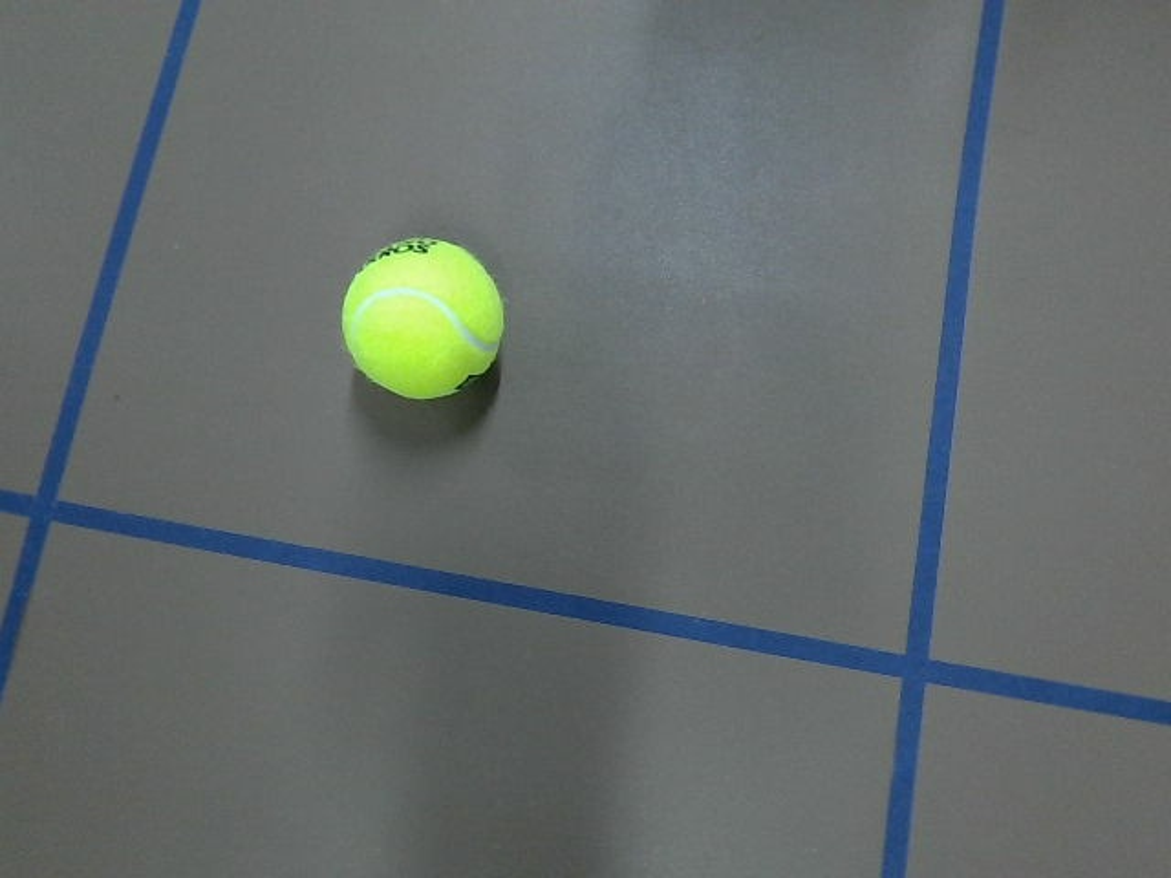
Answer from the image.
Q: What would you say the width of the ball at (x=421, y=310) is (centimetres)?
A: roughly 6.7 centimetres
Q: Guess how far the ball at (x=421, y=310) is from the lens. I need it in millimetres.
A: roughly 337 millimetres
